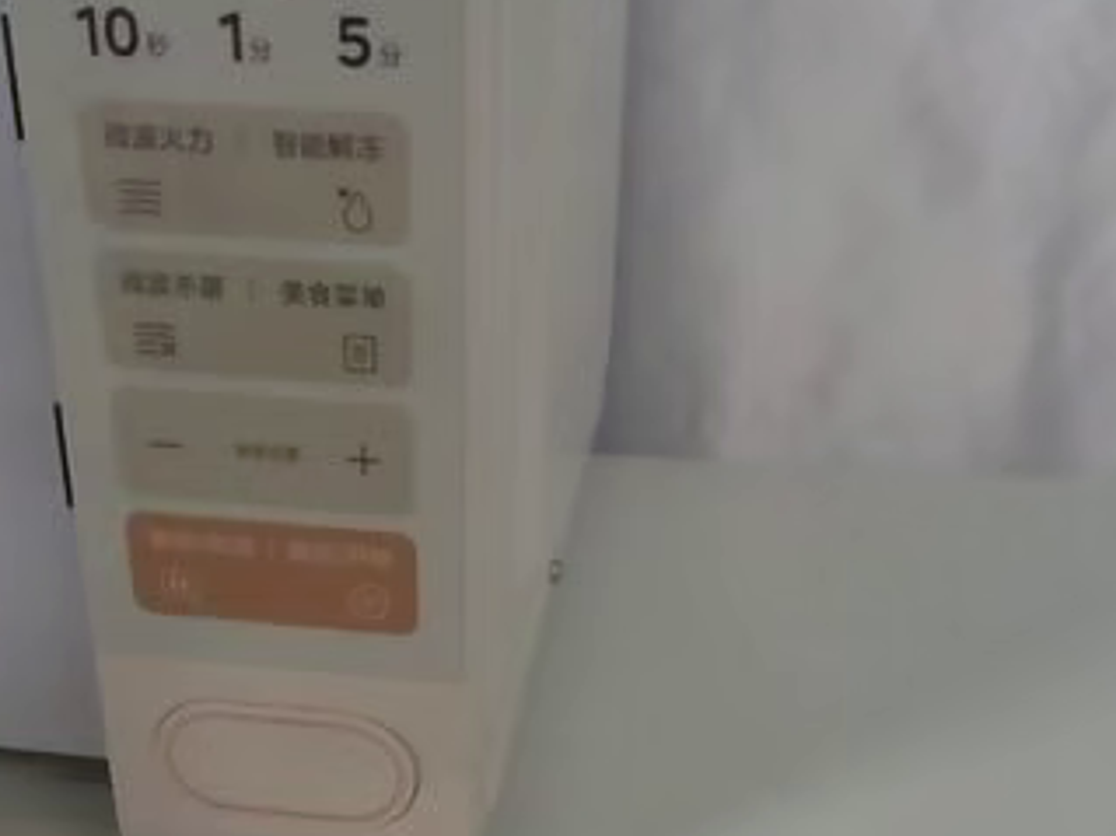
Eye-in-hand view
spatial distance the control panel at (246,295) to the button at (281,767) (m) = 0.104
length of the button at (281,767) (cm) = 5.7
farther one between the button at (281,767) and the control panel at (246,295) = button
